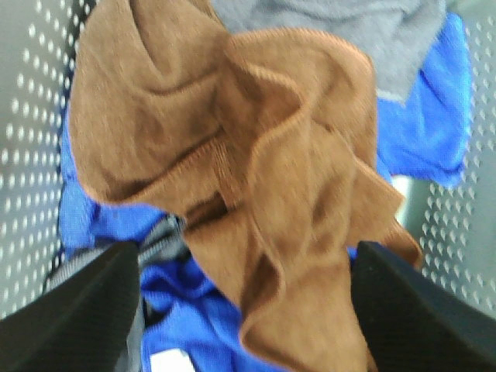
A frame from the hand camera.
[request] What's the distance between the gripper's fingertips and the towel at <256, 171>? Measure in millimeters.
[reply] 44 mm.
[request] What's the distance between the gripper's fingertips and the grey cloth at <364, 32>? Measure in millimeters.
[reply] 192 mm.
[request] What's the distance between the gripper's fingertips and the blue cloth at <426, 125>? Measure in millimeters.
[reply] 204 mm.
